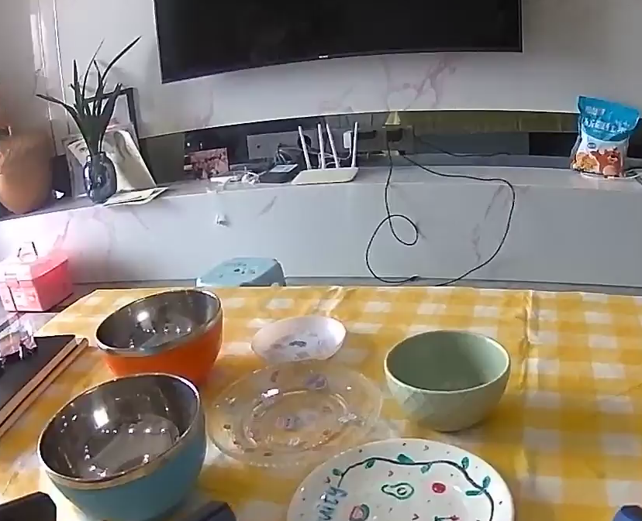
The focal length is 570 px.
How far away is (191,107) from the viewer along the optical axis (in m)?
2.065

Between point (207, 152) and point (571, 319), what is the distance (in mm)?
1755

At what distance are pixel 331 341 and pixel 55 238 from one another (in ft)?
6.201

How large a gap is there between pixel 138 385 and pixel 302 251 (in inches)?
55.49

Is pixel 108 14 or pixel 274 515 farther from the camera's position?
pixel 108 14

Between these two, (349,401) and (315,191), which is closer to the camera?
(349,401)

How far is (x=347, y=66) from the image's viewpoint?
185.0 cm

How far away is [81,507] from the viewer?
1.138ft

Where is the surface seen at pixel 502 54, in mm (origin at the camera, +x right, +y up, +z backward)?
(531, 663, -1682)

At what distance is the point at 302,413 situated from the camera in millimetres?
476

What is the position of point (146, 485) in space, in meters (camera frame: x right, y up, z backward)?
(-0.114, -0.135, -0.337)

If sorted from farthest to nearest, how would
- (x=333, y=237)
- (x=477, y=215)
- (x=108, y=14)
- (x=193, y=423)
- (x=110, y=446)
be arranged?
(x=108, y=14)
(x=333, y=237)
(x=477, y=215)
(x=110, y=446)
(x=193, y=423)

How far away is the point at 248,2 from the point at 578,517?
182.7cm

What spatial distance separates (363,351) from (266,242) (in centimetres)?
131.9

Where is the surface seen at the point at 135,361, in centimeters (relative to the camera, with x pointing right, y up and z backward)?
(-16.5, -8.3, -49.0)

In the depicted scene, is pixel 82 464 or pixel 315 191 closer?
pixel 82 464

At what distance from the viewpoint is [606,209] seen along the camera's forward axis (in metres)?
1.504

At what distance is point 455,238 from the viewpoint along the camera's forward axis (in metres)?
1.673

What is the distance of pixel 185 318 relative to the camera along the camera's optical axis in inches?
22.60

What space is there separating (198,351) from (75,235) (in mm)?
1807

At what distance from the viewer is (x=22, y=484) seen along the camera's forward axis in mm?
432

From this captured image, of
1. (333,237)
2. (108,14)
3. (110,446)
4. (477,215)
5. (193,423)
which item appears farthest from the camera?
(108,14)

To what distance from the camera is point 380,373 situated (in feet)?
1.727
